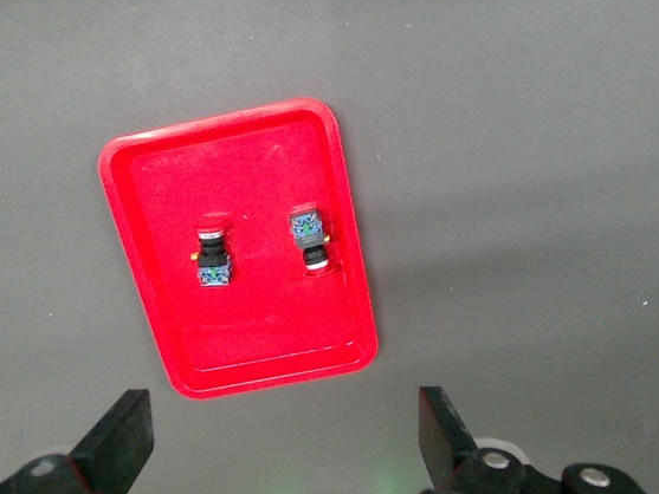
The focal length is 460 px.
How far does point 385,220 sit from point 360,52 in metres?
0.190

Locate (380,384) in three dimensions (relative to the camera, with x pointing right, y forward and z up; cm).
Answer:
(6.7, 61.4, -18.4)

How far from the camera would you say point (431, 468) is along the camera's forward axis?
137 millimetres

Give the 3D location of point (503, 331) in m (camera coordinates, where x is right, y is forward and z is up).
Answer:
(0.225, 0.599, -0.109)

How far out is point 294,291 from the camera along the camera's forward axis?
57.0cm

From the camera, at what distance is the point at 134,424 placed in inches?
5.31

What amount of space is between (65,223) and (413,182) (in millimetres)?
416

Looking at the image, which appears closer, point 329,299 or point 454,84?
point 454,84

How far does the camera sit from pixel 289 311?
578 millimetres

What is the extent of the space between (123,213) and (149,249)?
54 mm

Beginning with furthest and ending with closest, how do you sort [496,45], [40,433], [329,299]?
[40,433] > [329,299] > [496,45]

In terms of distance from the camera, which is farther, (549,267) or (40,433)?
(40,433)

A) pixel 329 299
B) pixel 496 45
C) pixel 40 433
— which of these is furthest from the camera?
pixel 40 433

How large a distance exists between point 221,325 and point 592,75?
1.712 ft

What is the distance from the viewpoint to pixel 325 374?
582 mm

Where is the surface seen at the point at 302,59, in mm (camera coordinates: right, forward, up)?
(-30, 495, 204)

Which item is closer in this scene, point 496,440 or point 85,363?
point 85,363

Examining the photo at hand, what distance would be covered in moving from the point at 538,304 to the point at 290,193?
345 mm

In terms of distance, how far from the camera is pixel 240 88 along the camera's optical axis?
50.1cm

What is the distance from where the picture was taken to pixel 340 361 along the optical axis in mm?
583

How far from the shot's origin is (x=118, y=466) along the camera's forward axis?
0.124 metres

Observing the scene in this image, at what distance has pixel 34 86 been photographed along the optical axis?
491 millimetres

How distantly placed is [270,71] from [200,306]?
29.3 centimetres
